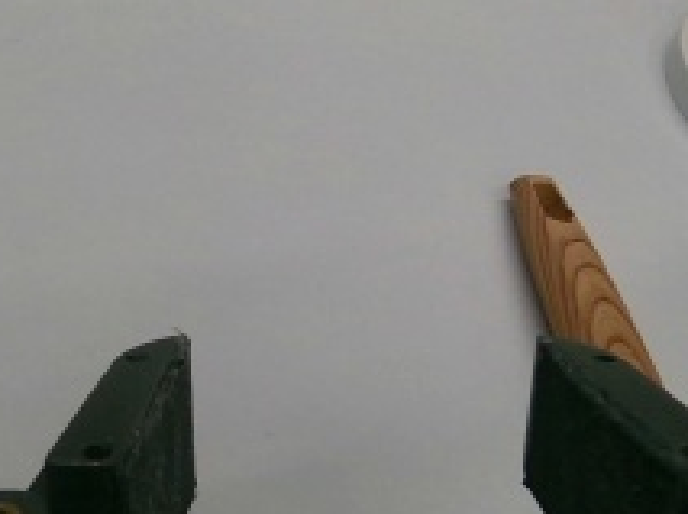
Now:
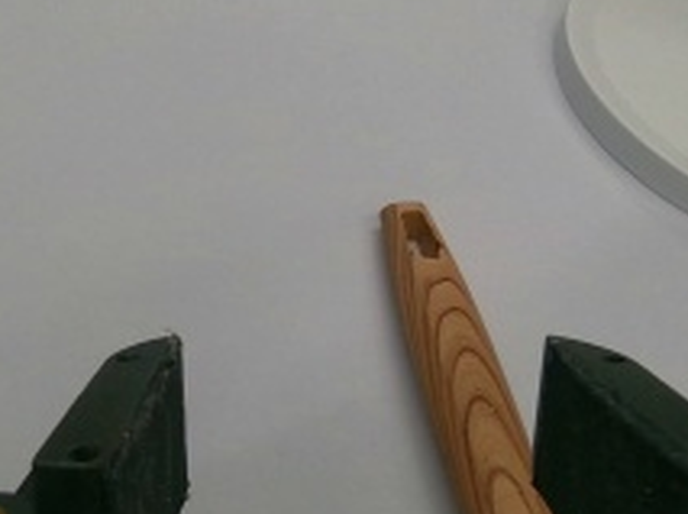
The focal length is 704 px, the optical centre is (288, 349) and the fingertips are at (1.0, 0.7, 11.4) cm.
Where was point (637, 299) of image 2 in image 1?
out of view
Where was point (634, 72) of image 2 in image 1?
out of view
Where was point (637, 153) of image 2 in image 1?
out of view
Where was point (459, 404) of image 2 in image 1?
[597, 344]
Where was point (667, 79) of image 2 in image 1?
out of view
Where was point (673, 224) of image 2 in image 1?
out of view
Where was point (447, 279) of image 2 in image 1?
[580, 240]
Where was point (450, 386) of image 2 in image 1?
[588, 327]
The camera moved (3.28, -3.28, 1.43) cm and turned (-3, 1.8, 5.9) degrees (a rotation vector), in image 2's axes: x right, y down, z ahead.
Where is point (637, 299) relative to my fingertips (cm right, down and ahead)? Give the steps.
Same point in image 1: out of view, so can't triangulate
Depth ~ 22.0 cm
Right of the camera = (x - centre x) * depth / focal length = (637 - 288) * 22.0 / 704 = 10.9 cm
Down from the camera = (y - centre y) * depth / focal length = (299 - 349) * 22.0 / 704 = -1.6 cm
From the fingertips = (right, down, depth) - fingertips = (10.9, -1.6, 22.0) - (1.0, 0.7, 11.4) = (9.9, -2.3, 10.6) cm
Is that point where the fingertips would close? no
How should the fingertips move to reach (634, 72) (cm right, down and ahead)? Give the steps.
Same point in image 1: out of view, so can't triangulate
Depth ~ 27.6 cm
Right of the camera ~ 13.7 cm
Down from the camera ~ -11.0 cm
From the fingertips = (right, down, depth) - fingertips = (13.7, -11.0, 27.6) - (1.0, 0.7, 11.4) = (12.7, -11.7, 16.2) cm
Is that point where the fingertips would close? no
